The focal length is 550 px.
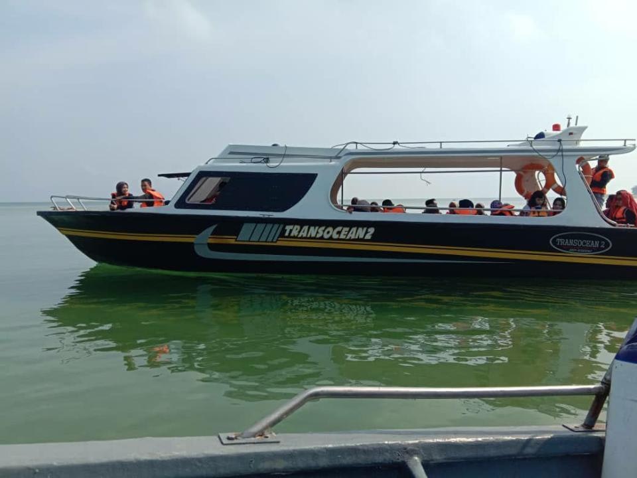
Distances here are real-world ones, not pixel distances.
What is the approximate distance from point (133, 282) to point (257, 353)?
191 inches

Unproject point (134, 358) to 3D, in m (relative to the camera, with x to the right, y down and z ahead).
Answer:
(-1.81, 1.17, 5.45)

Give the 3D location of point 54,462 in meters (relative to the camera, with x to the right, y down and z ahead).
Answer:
(-0.87, 0.73, 1.81)

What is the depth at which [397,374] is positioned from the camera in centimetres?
495

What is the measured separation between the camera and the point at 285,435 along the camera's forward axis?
83.7 inches

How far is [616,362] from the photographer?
2.09 m

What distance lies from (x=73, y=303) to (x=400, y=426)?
6.08 m

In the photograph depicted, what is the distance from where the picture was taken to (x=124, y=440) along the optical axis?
203 cm

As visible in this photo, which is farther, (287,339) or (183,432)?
(287,339)

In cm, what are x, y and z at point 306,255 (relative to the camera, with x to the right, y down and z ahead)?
(-20, 27, 897)

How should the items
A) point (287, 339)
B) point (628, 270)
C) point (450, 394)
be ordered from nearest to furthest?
point (450, 394)
point (287, 339)
point (628, 270)

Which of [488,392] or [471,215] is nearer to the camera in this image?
[488,392]

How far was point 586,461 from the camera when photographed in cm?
223

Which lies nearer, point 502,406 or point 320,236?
point 502,406

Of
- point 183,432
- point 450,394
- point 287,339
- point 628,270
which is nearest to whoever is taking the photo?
point 450,394

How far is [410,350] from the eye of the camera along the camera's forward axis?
5.70m

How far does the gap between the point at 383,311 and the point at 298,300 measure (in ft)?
4.62

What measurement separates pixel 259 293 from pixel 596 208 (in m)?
5.39

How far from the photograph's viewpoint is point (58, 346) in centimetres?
588

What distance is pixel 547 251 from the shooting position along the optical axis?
858 centimetres

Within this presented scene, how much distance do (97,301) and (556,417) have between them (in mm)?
6625

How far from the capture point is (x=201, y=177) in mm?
9289

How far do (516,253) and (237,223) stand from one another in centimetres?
443
